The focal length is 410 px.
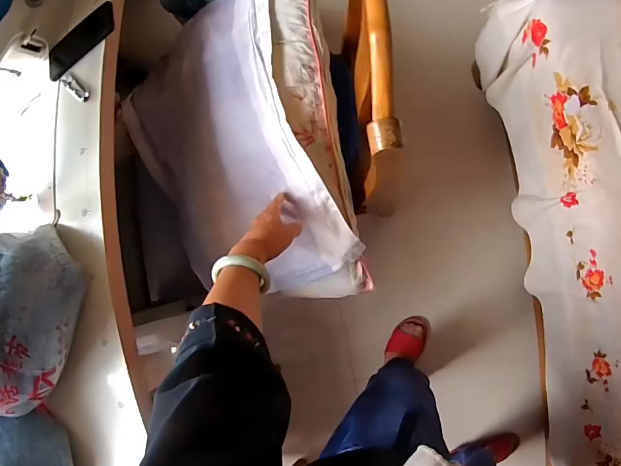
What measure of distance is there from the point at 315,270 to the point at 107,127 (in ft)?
1.417

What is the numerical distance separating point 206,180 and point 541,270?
2.467 feet

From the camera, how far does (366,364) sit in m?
1.200

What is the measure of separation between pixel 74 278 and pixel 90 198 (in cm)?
12.6

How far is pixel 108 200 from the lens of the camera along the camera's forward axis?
57.7cm

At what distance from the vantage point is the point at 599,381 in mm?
652

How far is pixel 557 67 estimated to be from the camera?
625 mm

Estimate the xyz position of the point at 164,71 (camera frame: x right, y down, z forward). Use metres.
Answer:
(-0.327, -0.341, 0.788)

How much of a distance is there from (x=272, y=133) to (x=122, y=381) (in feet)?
1.519

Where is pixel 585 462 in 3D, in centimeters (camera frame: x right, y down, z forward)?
(61.6, 54.9, 67.7)

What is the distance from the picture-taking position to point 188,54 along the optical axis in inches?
29.26

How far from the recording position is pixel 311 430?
1.198m

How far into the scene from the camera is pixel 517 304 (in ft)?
3.636

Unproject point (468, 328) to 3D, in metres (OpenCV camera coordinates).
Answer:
(0.458, 0.283, 1.105)

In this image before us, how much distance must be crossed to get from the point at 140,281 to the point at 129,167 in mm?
344

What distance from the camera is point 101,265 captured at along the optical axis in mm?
553

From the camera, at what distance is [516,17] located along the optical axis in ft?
2.306

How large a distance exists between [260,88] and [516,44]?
0.567m
